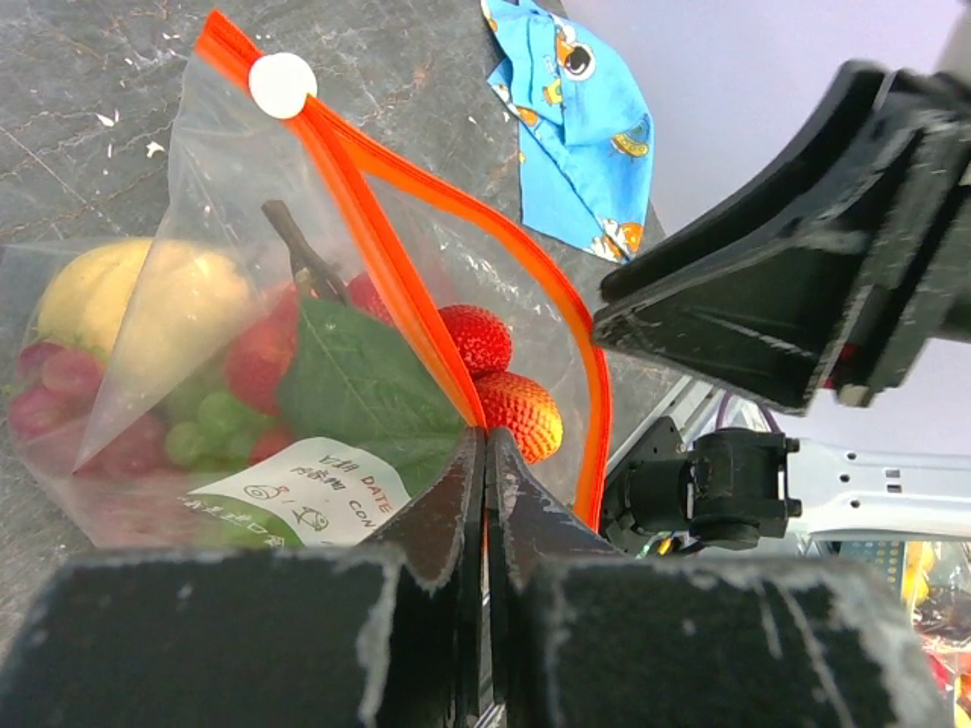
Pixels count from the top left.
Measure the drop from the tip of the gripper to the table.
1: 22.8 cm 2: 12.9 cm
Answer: 1
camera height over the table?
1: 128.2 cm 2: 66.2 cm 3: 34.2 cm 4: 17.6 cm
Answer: 3
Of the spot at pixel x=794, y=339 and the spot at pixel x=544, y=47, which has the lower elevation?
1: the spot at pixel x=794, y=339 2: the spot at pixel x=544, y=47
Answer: 2
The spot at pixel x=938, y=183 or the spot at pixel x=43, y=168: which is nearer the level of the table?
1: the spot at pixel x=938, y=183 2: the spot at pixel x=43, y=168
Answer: 2
